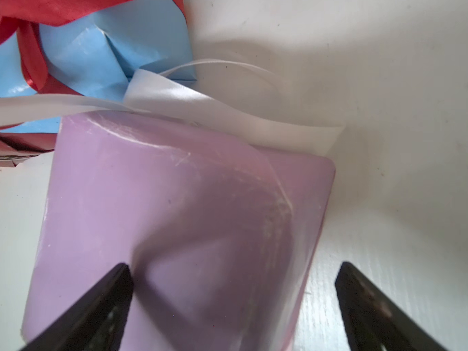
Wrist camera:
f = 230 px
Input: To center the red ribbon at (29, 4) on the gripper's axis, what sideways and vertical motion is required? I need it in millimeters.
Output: left by 105 millimeters, then up by 96 millimeters
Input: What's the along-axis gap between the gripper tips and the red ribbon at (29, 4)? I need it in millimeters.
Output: 71 millimeters
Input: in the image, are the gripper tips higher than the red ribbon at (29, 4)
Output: no
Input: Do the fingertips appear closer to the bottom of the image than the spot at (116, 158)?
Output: yes
